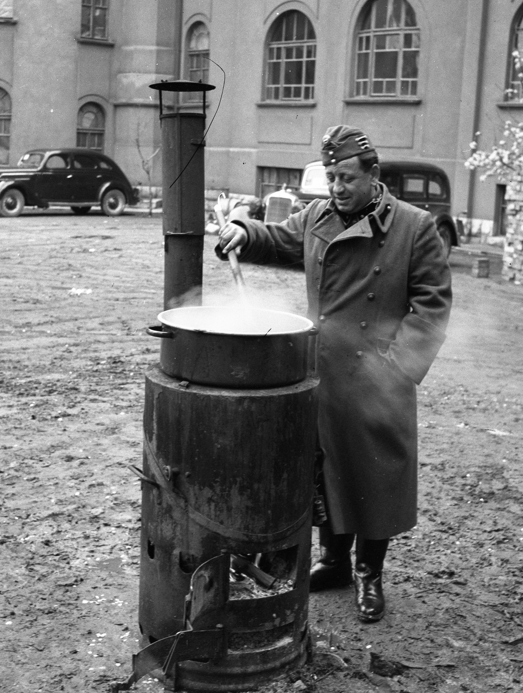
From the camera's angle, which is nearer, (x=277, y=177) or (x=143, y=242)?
(x=143, y=242)

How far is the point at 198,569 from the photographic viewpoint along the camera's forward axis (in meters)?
3.11

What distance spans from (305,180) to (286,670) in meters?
14.2

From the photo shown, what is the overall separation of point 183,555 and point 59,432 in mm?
3219

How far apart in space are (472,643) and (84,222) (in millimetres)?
19128

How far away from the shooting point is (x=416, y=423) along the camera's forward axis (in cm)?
373

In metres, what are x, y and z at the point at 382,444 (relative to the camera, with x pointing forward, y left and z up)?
(3.73, -0.47, -0.38)

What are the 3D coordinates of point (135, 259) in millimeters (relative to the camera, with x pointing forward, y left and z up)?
(15052, 1955, 1346)

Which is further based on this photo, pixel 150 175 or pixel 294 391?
pixel 150 175

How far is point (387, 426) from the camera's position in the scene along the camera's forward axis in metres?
3.71

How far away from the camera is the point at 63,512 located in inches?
193

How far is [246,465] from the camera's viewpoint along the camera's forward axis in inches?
122

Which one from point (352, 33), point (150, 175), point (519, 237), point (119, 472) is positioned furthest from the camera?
point (150, 175)

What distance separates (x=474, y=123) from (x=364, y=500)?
61.0 feet

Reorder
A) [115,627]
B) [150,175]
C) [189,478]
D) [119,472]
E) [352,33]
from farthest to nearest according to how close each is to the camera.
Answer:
[150,175], [352,33], [119,472], [115,627], [189,478]

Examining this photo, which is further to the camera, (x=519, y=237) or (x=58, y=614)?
(x=519, y=237)

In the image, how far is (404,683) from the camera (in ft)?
11.2

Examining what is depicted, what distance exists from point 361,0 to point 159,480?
841 inches

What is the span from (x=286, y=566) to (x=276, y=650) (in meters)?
0.29

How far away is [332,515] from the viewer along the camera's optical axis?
377 centimetres

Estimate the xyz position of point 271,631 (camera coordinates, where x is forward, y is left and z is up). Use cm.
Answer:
(329, -3, -96)

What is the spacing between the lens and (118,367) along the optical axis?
8127mm

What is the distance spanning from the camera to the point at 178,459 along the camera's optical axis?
3.13 metres
